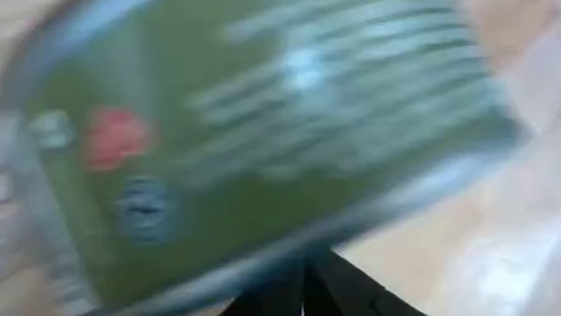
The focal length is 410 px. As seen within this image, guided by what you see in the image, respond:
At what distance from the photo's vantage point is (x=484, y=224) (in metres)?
0.184

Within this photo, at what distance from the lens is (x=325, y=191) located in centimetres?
7.2

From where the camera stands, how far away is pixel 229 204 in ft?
0.240

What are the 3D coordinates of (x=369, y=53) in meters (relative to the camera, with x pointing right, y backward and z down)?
(0.016, -0.074, -0.019)

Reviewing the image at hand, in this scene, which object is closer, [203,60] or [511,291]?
[203,60]

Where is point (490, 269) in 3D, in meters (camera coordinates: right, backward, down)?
(0.092, -0.177, 0.049)

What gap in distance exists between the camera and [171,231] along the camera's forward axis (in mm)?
74

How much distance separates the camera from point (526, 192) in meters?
0.209

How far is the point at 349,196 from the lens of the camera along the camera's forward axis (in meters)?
0.072

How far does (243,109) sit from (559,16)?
31.3 cm

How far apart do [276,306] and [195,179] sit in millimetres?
27

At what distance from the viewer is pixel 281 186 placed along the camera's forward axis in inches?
2.85

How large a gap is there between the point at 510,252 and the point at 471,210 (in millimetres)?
30

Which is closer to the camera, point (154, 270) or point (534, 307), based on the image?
point (154, 270)

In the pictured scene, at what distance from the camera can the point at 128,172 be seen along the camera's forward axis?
7.6cm

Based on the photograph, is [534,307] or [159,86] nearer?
[159,86]

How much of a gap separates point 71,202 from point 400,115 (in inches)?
2.61

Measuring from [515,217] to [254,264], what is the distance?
0.171 m

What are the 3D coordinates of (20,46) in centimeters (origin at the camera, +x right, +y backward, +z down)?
(-6.8, -10.5, -2.9)

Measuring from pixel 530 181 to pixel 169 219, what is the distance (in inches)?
8.13

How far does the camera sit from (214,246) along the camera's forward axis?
0.074 m
